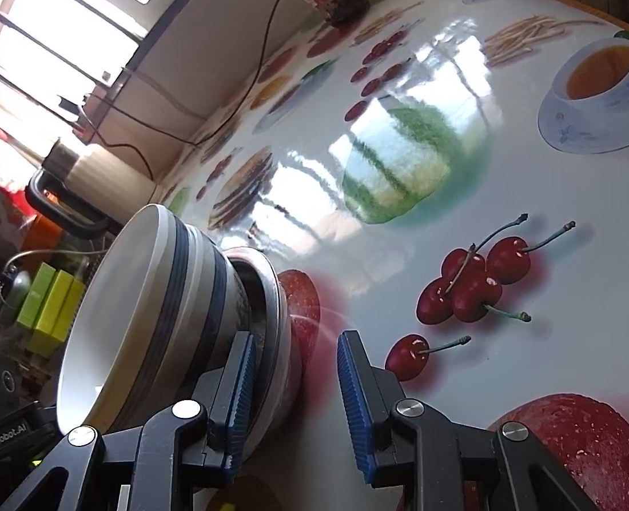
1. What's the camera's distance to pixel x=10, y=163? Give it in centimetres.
approx. 61.5 centimetres
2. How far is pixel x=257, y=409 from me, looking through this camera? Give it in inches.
approx. 4.8 inches
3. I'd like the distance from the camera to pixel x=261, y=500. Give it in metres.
approx. 0.131 metres
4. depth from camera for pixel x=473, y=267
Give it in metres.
approx. 0.124 metres
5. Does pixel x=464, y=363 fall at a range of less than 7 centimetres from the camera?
no
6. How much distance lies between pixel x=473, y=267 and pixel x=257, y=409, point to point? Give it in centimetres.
approx. 9.6 centimetres
